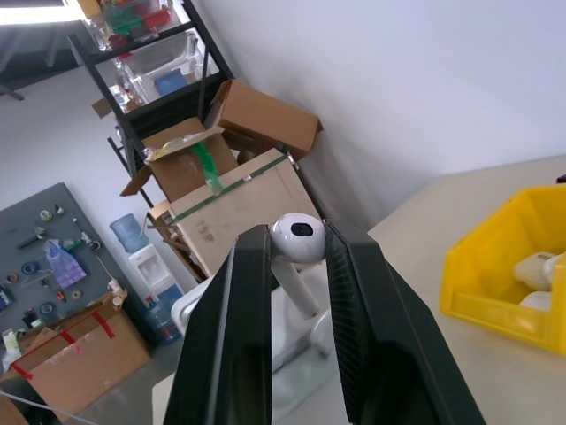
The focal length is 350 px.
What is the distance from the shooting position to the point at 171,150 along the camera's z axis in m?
1.020

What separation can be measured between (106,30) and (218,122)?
61.9 centimetres

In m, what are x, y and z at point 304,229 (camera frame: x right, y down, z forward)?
(0.008, 0.005, 0.102)

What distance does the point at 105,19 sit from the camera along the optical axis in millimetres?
1257

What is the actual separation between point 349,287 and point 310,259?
2.9cm

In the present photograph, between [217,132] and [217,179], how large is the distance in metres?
0.140

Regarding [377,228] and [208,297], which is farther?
[377,228]

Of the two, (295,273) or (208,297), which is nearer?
(208,297)

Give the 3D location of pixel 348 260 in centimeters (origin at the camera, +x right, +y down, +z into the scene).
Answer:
(1.5, 1.0, 7.4)

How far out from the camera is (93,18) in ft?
4.088

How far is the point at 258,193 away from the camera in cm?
109.7

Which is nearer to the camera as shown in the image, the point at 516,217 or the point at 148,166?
the point at 516,217

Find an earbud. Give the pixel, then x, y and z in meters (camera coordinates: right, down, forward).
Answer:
(297, 242), at (0.006, 0.008, 0.099)

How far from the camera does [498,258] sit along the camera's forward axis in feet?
1.295

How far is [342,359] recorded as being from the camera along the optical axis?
7.4 cm

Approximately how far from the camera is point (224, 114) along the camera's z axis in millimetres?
1049

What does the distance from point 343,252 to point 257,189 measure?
1.023 m

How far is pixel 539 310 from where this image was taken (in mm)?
289
